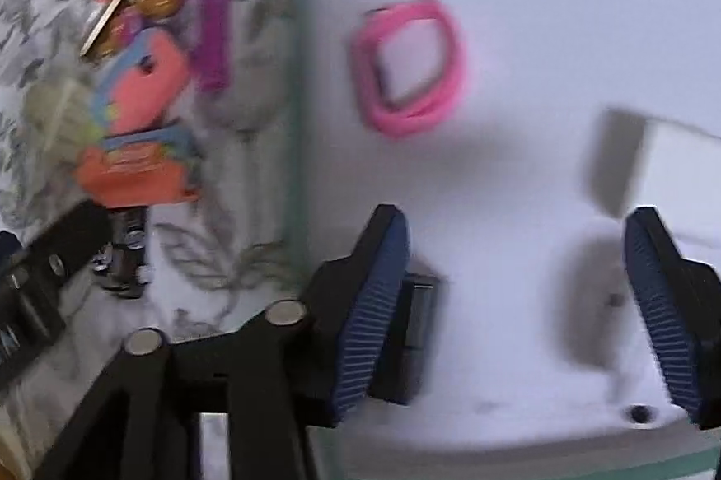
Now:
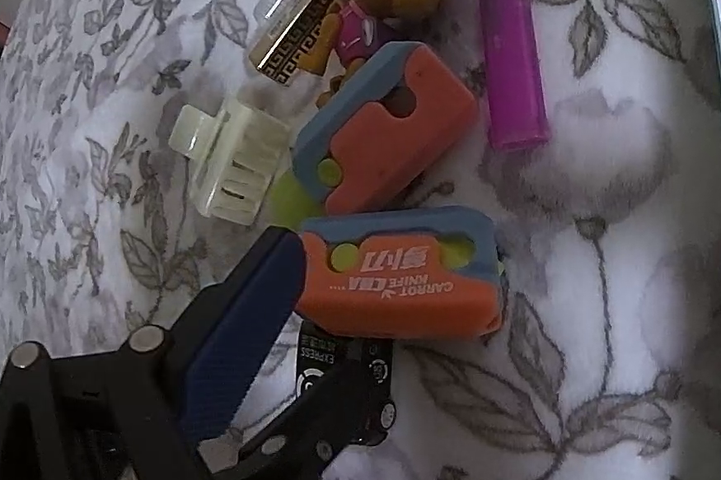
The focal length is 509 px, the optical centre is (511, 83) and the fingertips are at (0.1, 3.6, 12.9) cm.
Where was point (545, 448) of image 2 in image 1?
[225, 286]
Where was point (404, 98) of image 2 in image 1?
[149, 63]
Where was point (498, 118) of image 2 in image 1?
[203, 72]
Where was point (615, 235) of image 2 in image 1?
[261, 139]
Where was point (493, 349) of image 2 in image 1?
[198, 218]
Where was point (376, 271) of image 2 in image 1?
[125, 161]
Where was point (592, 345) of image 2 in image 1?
[247, 212]
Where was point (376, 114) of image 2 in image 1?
[134, 74]
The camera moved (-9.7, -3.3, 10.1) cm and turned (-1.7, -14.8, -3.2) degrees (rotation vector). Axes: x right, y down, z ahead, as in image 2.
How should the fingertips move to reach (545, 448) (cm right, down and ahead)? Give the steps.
Match in image 1: (225, 286)
Lens distortion: too large to triangulate
Estimated depth ≈ 13.5 cm
Right of the camera ≈ 1.1 cm
Down from the camera ≈ 12.0 cm
From the fingertips = (right, down, depth) − fingertips = (1.1, 12.0, 13.5) − (0.1, 3.6, 12.9) = (1.0, 8.4, 0.6) cm
Would closing now pinch that exact spot? no
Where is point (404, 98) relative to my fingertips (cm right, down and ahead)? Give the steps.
Match in image 1: (149, 63)
Lens distortion: too large to triangulate
Estimated depth ≈ 17.3 cm
Right of the camera = (x − centre x) × depth / focal length = (404 − 511) × 17.3 / 509 = -3.6 cm
Down from the camera = (y − centre y) × depth / focal length = (98 − 83) × 17.3 / 509 = 0.5 cm
From the fingertips = (right, down, depth) − fingertips = (-3.6, 0.5, 17.3) − (0.1, 3.6, 12.9) = (-3.7, -3.1, 4.4) cm
Would closing now pinch that exact spot? no
